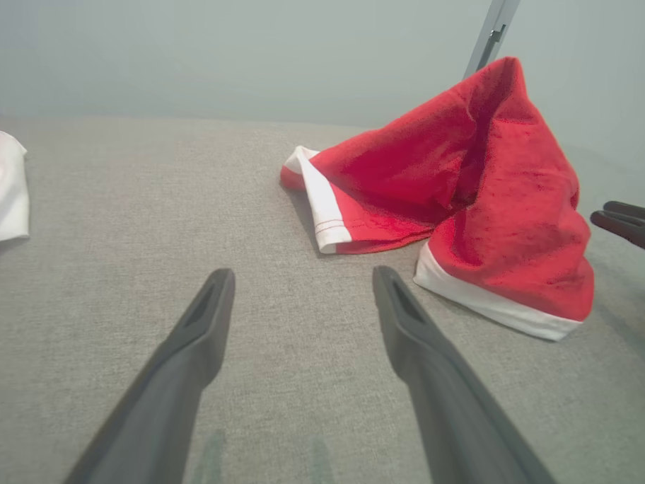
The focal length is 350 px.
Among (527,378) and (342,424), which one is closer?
(342,424)

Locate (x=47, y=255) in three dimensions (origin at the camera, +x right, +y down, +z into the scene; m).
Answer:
(-0.163, 0.008, 0.198)

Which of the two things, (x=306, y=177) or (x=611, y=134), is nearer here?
(x=306, y=177)

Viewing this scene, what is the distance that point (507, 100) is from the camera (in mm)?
205

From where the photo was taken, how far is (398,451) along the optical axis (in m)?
0.17

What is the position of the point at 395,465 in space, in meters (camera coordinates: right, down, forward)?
(0.034, 0.103, 0.165)

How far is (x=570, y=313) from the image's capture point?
0.733 ft

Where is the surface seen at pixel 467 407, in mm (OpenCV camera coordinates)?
(26, 29, 64)

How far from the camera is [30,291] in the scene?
18.0 cm

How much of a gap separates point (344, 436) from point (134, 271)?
0.15 m

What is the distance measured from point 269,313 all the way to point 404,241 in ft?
0.39

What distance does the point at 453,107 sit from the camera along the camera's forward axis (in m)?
0.22

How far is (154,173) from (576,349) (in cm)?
33.2

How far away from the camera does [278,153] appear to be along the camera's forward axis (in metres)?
0.35

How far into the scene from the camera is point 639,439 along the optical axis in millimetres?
200

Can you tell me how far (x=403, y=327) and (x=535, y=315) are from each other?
18.5cm

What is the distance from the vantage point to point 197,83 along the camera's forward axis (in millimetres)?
652

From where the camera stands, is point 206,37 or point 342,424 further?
point 206,37

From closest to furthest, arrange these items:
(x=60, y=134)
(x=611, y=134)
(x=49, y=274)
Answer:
(x=49, y=274), (x=60, y=134), (x=611, y=134)

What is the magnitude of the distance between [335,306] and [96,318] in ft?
0.42

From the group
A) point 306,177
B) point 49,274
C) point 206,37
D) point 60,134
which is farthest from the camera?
point 206,37

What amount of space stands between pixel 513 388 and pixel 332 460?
112 mm

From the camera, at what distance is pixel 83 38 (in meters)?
0.55
